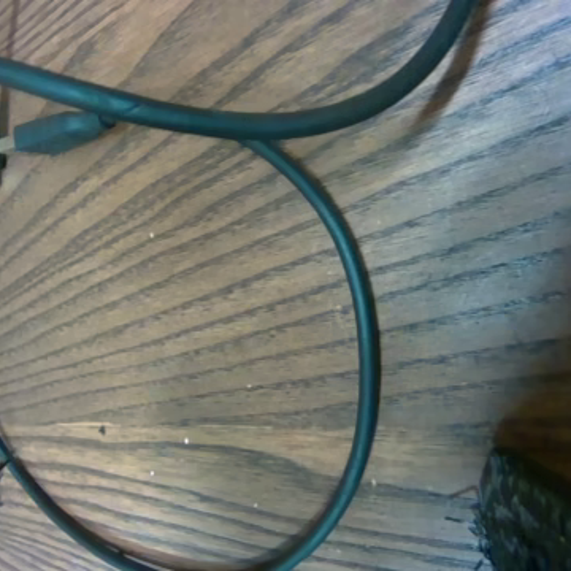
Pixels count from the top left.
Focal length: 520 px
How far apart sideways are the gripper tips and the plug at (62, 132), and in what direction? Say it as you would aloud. left by five centimetres
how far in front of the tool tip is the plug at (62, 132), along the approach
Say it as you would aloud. eight centimetres
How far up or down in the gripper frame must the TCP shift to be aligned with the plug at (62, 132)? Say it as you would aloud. up by five centimetres
